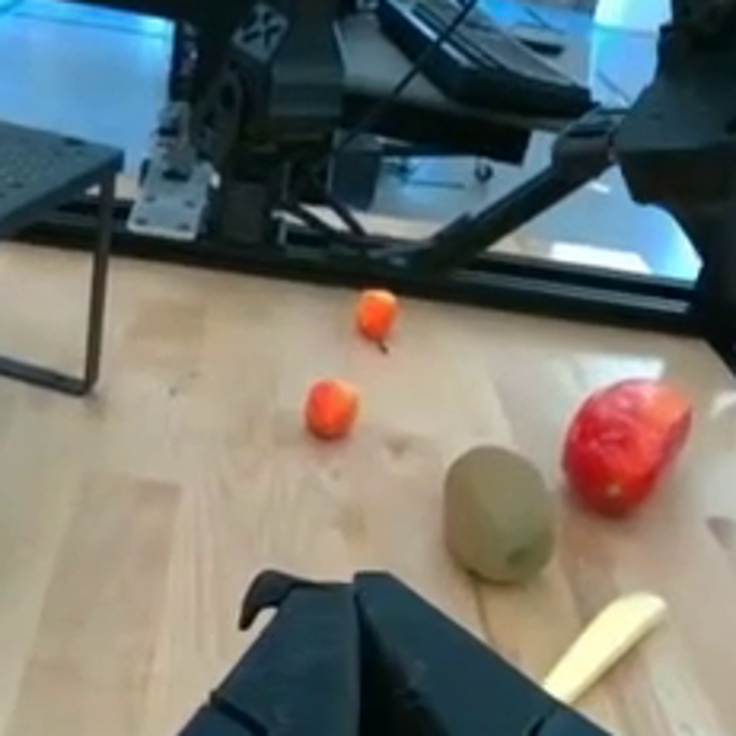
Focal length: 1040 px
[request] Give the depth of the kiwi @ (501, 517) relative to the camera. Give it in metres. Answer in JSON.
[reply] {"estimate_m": 0.467}
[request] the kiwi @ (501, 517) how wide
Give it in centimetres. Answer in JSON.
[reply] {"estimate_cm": 5.1}
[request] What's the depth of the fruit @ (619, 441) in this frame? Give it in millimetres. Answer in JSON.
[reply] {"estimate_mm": 531}
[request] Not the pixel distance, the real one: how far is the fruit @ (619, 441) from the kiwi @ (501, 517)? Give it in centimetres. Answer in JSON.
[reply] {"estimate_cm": 10.6}
